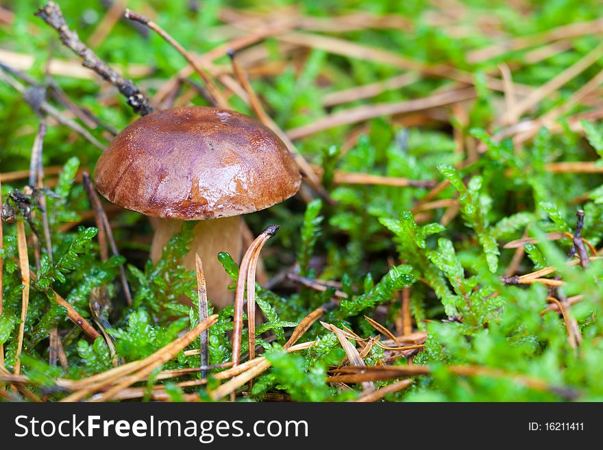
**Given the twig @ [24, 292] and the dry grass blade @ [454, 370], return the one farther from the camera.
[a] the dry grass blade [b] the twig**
b

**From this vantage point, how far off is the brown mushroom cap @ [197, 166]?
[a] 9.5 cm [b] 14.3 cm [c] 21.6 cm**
b

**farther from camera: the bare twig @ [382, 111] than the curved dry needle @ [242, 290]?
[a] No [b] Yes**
b

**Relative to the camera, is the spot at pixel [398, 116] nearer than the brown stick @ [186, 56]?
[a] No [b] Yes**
a

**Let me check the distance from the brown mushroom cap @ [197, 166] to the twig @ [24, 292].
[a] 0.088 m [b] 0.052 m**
b

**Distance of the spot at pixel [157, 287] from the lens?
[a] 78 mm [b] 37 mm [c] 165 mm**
c

